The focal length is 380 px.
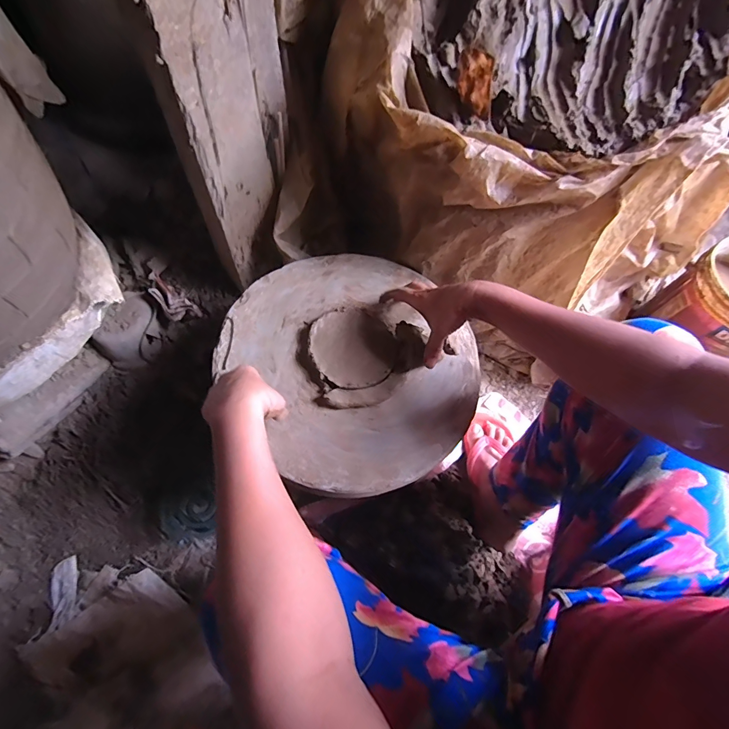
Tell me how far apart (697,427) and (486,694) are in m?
0.277

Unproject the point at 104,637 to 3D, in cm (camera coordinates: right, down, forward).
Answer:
(-42.0, 44.1, 60.5)

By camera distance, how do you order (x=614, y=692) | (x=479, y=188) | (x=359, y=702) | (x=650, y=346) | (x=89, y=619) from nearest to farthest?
1. (x=359, y=702)
2. (x=614, y=692)
3. (x=650, y=346)
4. (x=479, y=188)
5. (x=89, y=619)

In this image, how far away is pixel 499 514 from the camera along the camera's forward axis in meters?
0.580

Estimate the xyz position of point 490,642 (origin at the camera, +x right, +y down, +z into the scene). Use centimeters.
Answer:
(17.5, 38.7, 52.2)

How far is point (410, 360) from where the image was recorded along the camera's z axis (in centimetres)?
48.3

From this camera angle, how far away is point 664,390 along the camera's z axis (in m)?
0.299

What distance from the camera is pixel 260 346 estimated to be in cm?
50.5

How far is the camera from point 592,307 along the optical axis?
0.595 meters

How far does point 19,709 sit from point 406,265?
0.880m

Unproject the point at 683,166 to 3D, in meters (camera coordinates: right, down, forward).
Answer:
(0.334, -0.207, 0.392)

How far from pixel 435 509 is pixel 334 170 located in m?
0.568

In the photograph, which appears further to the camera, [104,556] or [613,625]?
[104,556]

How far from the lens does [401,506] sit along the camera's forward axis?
60.5 cm

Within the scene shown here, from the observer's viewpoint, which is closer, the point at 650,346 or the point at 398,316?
the point at 650,346

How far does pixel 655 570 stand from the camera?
349 mm

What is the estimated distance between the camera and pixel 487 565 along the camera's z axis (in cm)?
62.1

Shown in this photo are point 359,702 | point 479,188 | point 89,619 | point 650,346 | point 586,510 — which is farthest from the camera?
point 89,619

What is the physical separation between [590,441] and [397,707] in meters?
0.294

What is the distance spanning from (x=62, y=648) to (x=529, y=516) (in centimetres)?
75.5

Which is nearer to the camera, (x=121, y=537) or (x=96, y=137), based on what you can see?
(x=121, y=537)

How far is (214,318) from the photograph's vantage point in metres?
0.717

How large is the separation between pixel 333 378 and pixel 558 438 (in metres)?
0.277
